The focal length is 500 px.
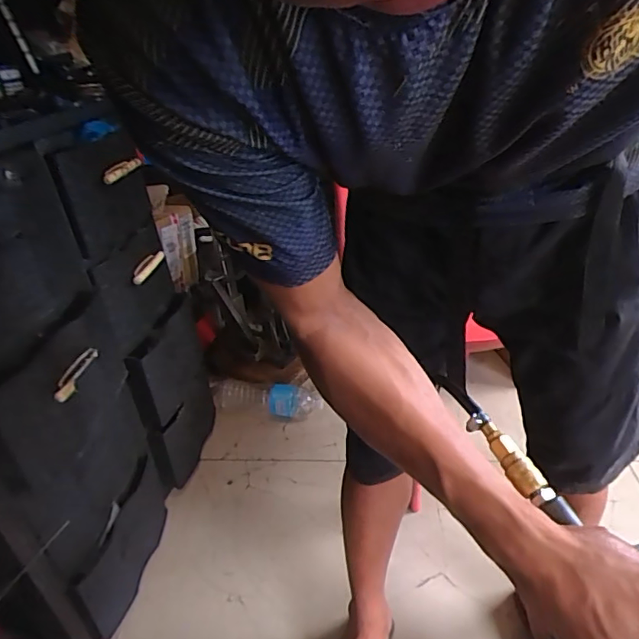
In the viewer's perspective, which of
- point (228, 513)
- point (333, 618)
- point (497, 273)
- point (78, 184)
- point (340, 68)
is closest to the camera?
point (340, 68)

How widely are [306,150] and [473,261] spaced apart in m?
0.307

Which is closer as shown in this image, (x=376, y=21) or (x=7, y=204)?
(x=376, y=21)

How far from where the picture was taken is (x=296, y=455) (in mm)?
1301

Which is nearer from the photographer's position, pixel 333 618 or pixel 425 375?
pixel 425 375

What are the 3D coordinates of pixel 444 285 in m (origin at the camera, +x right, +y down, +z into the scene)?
(0.144, -0.039, 0.571)

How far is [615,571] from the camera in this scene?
0.298 metres

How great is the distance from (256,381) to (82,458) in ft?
2.244

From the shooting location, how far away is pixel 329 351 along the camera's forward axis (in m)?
0.391

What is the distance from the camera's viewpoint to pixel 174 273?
1385 millimetres

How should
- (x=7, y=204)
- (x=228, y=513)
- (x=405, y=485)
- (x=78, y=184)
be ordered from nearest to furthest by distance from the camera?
(x=7, y=204) < (x=405, y=485) < (x=78, y=184) < (x=228, y=513)

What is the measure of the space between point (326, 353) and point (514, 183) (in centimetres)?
27.1

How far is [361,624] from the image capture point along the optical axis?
81.2 cm

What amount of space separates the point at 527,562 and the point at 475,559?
2.563ft

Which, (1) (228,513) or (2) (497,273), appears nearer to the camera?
(2) (497,273)

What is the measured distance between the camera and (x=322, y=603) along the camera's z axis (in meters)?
0.976

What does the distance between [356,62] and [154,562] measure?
1.075 metres

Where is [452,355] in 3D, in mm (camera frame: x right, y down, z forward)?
(159, 43, 596)

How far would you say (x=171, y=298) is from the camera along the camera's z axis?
4.045ft

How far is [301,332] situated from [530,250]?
0.923 feet

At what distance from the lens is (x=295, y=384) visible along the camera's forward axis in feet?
4.844

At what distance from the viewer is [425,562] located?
104.1cm

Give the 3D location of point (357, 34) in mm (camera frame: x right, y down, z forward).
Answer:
(17, -125, 218)
